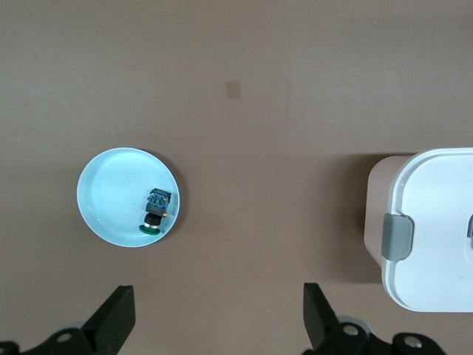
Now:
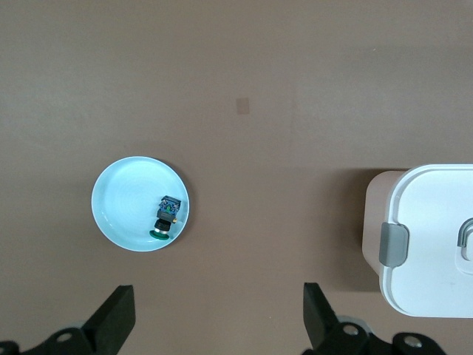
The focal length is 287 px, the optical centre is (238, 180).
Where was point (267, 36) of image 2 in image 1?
[257, 11]
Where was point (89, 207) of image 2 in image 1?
[75, 201]
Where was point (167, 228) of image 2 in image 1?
[157, 222]
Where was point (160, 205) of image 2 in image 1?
[148, 198]
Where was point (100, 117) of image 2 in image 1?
[81, 107]
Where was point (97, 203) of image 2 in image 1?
[83, 197]
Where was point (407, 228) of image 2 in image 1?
[412, 220]
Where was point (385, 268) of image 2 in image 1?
[388, 262]
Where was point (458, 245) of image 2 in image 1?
[468, 236]
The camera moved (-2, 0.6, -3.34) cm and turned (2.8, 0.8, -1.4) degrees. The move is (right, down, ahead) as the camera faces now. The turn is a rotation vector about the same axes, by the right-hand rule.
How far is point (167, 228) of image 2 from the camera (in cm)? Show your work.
In image 1: (157, 222)
Lens distortion: small
Without the rotation = (157, 222) rotated by (-2.8, -0.8, 1.4) degrees = (151, 235)
Disparity in x = 151 − 167 = -16 px
Pixels from centre = 151 − 238 = -87 px
Depth = (focal length × move right − pixels from centre × move ahead) ÷ disparity = (287 × (-2) − (-87) × (-3.34)) ÷ (-16) = (-574 − 290.58) ÷ (-16) = -864.58 ÷ (-16) = 54.0 cm
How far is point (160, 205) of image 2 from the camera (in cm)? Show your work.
In image 1: (148, 198)
Lens distortion: small
Without the rotation = (148, 198) rotated by (-2.8, -0.8, 1.4) degrees = (143, 210)
Disparity in x = 143 − 160 = -17 px
Pixels from centre = 143 − 238 = -95 px
Depth = (focal length × move right − pixels from centre × move ahead) ÷ disparity = (287 × (-2) − (-95) × (-3.34)) ÷ (-17) = (-574 − 317.3) ÷ (-17) = -891.3 ÷ (-17) = 52.4 cm
